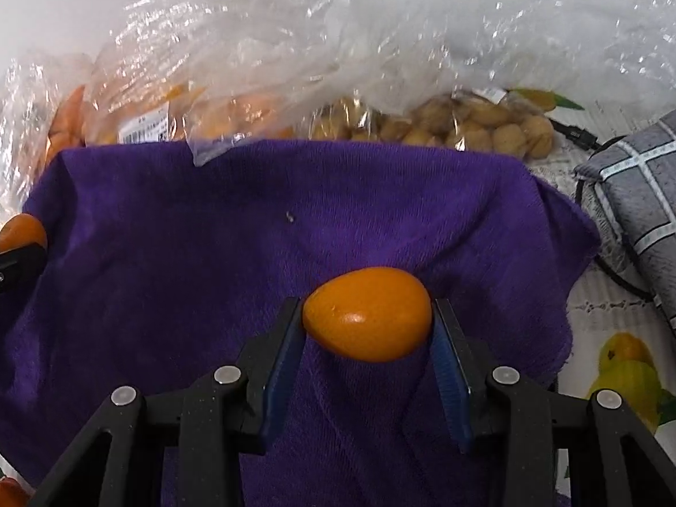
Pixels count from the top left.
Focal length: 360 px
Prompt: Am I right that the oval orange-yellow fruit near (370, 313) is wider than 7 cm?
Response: No.

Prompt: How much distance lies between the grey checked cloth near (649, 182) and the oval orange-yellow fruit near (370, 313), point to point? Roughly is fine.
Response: About 16 cm.

